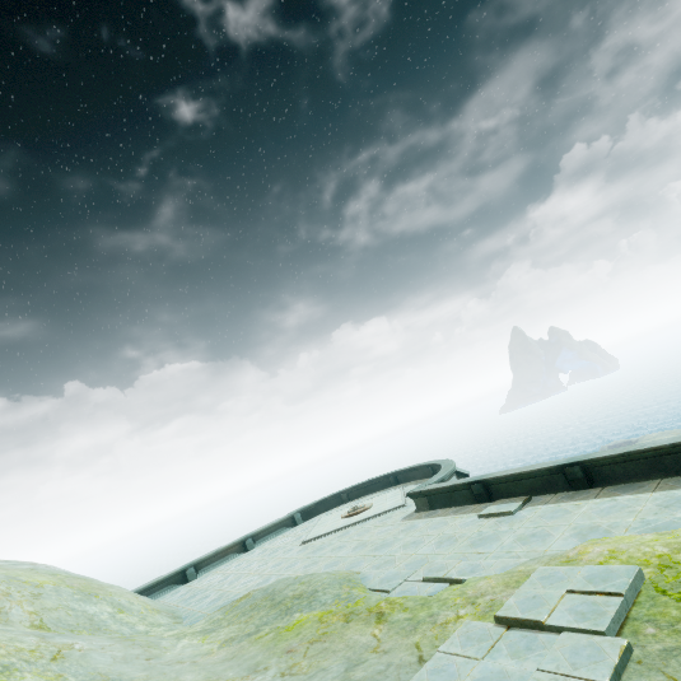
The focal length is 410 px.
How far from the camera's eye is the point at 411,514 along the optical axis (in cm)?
1817

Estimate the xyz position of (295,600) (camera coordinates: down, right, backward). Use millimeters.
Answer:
(7132, -1258, -11059)

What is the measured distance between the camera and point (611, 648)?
4921 mm

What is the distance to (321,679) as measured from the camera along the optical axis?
265 inches

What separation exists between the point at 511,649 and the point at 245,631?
291 inches

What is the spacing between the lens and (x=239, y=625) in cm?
1088

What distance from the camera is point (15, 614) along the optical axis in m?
11.8

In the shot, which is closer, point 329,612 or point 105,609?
point 329,612

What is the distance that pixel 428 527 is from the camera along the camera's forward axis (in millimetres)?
15312

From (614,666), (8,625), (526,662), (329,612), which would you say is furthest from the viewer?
(8,625)

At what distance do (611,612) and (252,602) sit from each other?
10746mm

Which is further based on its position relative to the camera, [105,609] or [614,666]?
[105,609]

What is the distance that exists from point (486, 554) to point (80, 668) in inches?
378

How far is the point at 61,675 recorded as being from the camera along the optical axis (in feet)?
25.0

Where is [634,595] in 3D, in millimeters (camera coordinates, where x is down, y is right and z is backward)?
(3536, 4020, -5851)

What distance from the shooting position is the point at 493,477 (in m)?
15.3

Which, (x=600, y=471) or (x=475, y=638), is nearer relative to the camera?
(x=475, y=638)

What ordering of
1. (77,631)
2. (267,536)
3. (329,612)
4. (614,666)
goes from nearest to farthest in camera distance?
(614,666), (329,612), (77,631), (267,536)

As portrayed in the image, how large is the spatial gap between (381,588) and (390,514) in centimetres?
931

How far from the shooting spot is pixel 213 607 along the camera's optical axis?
15431 mm

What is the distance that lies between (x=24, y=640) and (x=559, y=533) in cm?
1244

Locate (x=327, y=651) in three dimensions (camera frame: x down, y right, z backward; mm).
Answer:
(5858, -270, -7640)

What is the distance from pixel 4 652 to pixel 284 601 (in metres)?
6.31
